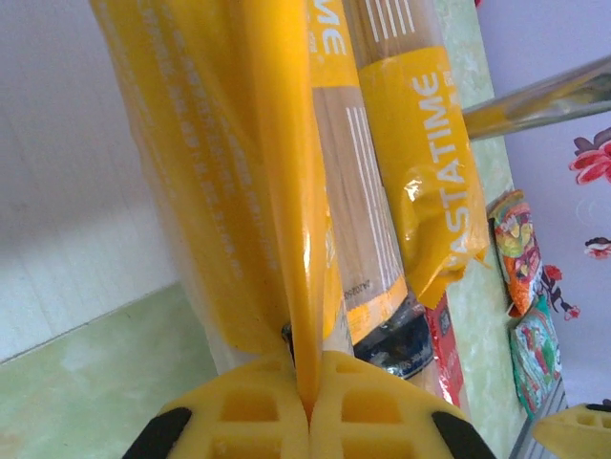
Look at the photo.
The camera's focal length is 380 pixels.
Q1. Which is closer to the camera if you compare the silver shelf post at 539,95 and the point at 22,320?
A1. It's the point at 22,320.

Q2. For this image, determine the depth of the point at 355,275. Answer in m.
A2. Looks like 0.189 m.

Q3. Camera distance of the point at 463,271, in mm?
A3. The camera is 262 mm from the point at 463,271.

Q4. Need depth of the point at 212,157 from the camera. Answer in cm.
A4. Somewhere near 9.6 cm.

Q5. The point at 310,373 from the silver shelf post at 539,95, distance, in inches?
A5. About 10.6 in, straight-line.

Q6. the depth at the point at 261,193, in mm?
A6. I'd say 92 mm.

